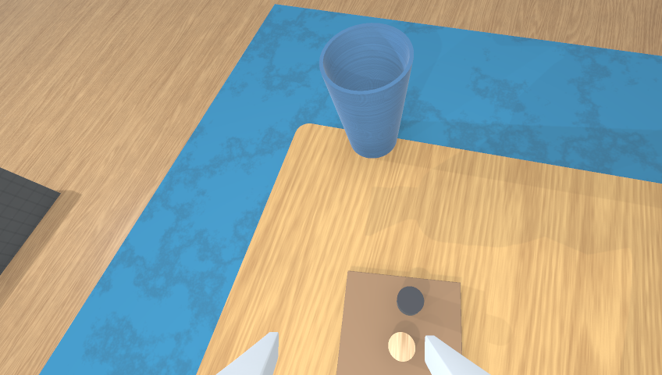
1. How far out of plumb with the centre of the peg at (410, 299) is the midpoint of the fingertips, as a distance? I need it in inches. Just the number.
2
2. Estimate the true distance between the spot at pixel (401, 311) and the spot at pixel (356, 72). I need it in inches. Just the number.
8
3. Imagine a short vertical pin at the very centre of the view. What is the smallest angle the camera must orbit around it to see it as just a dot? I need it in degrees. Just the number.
26
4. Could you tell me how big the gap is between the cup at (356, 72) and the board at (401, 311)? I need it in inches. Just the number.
5
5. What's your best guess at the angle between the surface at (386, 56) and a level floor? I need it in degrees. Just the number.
84
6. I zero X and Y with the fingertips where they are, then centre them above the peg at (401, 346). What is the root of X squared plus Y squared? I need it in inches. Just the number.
1
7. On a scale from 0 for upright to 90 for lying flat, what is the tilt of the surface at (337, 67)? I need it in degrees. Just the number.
6
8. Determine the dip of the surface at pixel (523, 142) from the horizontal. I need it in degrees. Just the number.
0
